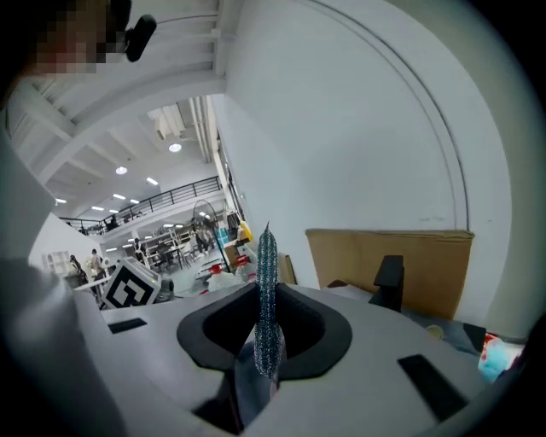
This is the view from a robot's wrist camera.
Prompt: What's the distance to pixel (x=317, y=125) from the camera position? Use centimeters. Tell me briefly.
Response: Close to 37.8 centimeters.

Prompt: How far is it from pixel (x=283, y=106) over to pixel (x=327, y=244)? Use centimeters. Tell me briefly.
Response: Around 65.0 centimeters, point to point.

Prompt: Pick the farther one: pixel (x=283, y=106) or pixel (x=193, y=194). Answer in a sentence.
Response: That would be pixel (x=193, y=194).

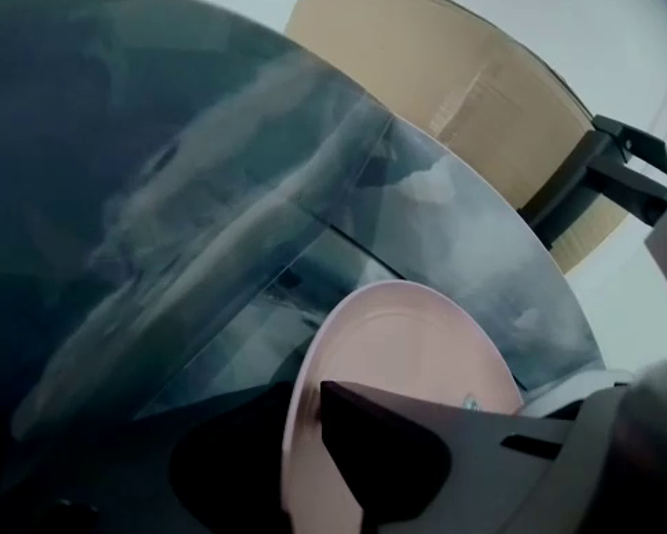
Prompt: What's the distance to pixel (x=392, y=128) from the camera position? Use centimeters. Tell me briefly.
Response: Close to 16.2 centimeters.

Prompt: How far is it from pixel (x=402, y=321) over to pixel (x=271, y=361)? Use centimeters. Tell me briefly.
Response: Around 10.7 centimeters, point to point.

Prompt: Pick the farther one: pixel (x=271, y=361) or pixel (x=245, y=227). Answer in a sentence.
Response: That would be pixel (x=271, y=361).

